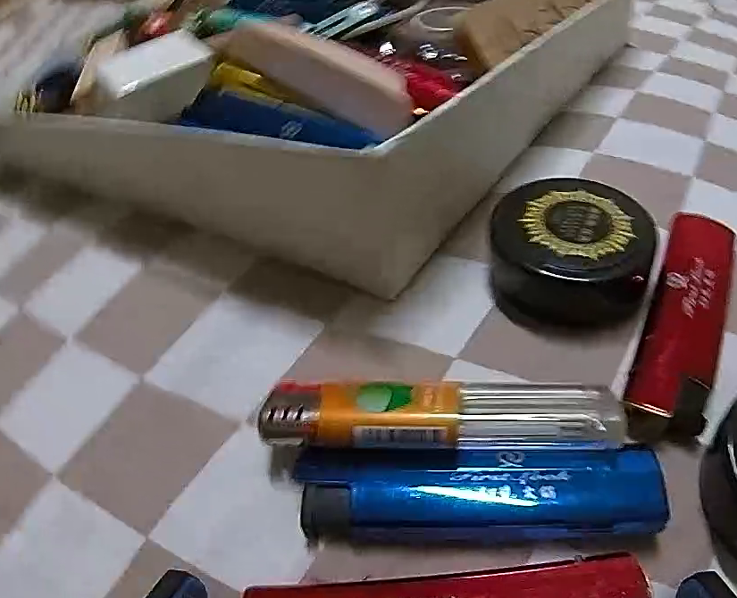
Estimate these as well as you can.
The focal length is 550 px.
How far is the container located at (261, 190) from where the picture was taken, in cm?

15.4 cm

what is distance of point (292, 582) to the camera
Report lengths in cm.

10.3 cm

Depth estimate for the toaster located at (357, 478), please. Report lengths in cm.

not visible

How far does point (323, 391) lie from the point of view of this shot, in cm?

12.5 cm

